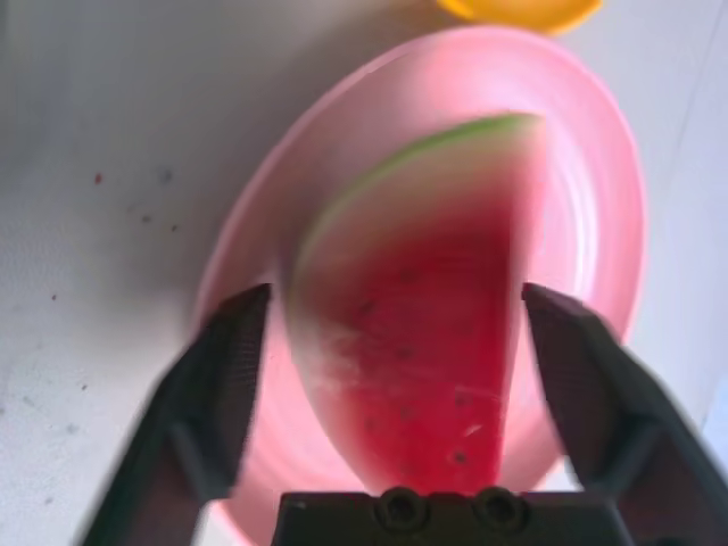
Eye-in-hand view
Using depth, how far is the watermelon wedge at (422, 341) from the plate at (590, 193)? Measure in centimeters.
=> 11.6 cm
In the actual world, pixel (536, 471) is how far from pixel (585, 433)? Measure in centimeters.
=> 14.3 cm
Given the plate at (590, 193) and the watermelon wedge at (422, 341), return the one closer to the camera.
=> the watermelon wedge
camera to pixel (585, 433) distance pls
Measure in centimeters.
=> 9.0 cm
